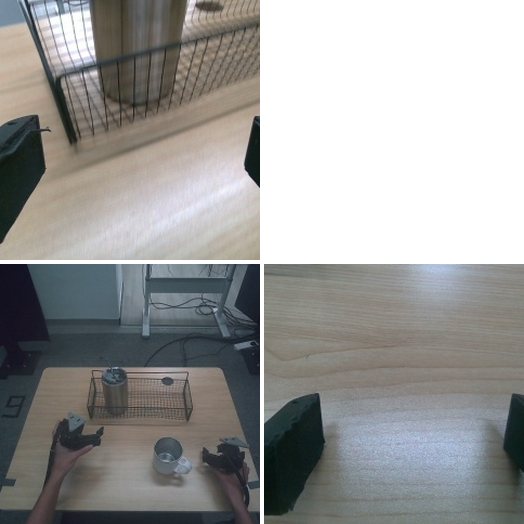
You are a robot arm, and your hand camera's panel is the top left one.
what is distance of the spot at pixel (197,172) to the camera 200 millimeters
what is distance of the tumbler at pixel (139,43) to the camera 201 millimeters
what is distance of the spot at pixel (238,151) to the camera 213 millimeters
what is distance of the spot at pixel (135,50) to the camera 204 millimeters
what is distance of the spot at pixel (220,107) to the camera 250 millimeters
